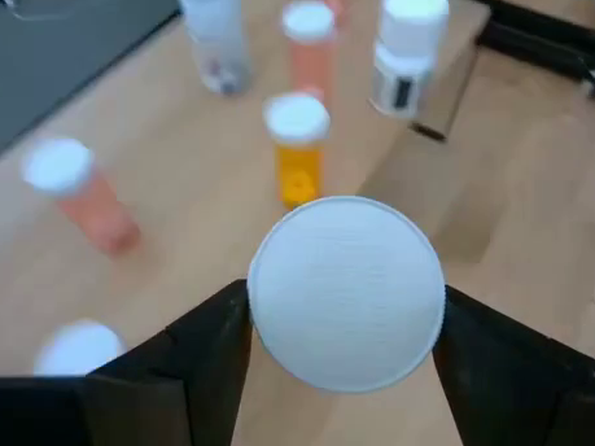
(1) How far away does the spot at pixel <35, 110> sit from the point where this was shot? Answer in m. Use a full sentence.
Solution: The camera is separated from the spot at pixel <35, 110> by 1.469 m.
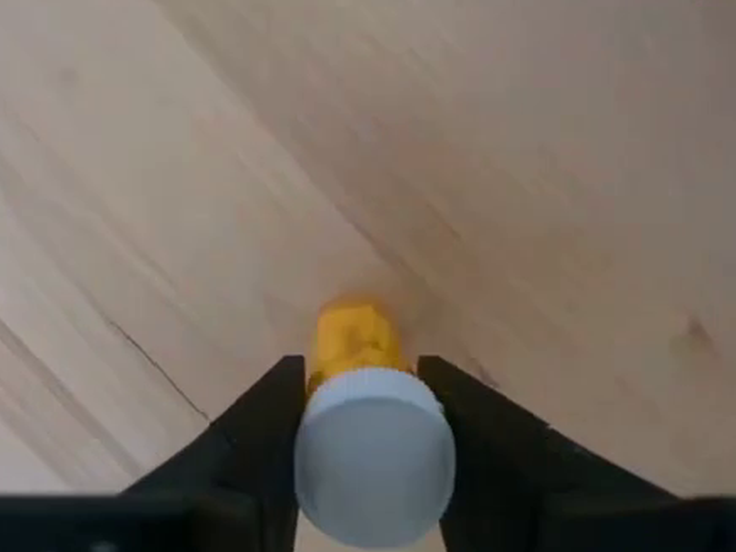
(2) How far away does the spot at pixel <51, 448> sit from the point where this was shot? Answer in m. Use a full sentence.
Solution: The camera is separated from the spot at pixel <51, 448> by 0.148 m.
